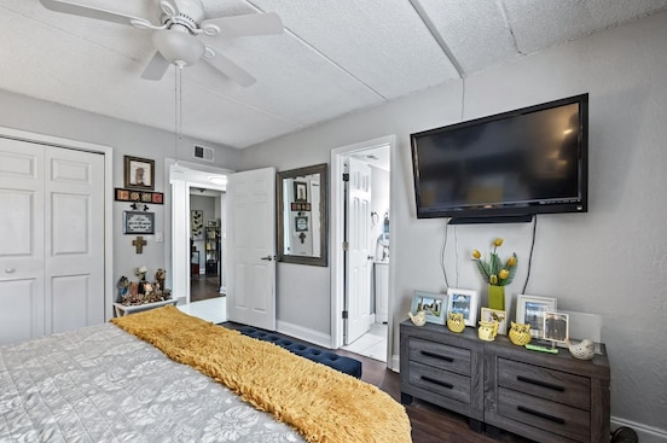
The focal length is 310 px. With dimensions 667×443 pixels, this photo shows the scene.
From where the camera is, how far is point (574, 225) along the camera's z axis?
6.63 ft

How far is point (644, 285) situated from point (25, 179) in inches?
182

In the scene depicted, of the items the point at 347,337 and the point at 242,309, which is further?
the point at 242,309

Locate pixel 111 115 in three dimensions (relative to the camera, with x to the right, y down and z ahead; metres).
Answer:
(-2.27, -1.08, 3.10)

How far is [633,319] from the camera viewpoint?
1.84m

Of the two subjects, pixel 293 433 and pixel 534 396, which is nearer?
pixel 293 433

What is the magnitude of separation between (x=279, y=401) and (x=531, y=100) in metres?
2.39

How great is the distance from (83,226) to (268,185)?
1914 mm

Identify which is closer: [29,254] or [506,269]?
[506,269]

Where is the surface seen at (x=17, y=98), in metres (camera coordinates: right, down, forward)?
(-2.75, -1.07, 2.61)

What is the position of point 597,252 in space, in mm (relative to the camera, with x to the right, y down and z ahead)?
(1603, 193, 1951)

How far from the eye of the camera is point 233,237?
4.14 metres

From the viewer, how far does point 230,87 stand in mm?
2561

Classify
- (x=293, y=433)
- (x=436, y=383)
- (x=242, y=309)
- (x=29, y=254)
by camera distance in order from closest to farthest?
1. (x=293, y=433)
2. (x=436, y=383)
3. (x=29, y=254)
4. (x=242, y=309)

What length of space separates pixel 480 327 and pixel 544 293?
496 mm

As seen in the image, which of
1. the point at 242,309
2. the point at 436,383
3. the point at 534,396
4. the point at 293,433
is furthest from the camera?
the point at 242,309

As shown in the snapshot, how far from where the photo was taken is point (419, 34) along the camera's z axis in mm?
1923

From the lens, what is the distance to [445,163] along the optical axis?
7.57 ft

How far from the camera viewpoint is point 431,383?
215cm

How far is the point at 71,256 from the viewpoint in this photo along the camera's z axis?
287 centimetres

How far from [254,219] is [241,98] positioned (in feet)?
5.20

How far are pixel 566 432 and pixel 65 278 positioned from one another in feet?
13.1

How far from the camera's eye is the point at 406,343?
2.27 m
